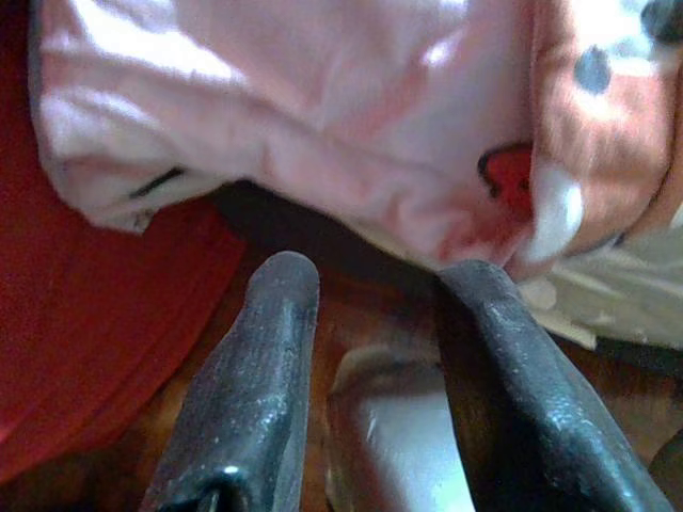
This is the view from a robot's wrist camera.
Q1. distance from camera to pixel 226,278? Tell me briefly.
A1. The camera's distance to pixel 226,278 comes out to 0.531 metres.

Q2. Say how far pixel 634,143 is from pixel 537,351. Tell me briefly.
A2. The estimated distance from pixel 537,351 to pixel 634,143 is 0.089 metres.

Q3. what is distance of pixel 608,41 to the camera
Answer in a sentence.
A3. Seen from the camera, pixel 608,41 lies at a depth of 0.122 metres.

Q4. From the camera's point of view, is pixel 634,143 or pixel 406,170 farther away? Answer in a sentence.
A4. Ranking pixel 406,170 and pixel 634,143 by depth, the farther comes out as pixel 406,170.

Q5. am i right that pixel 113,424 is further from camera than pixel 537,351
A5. yep

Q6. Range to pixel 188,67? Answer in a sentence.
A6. Relative to the camera, pixel 188,67 sits at a depth of 0.164 metres.

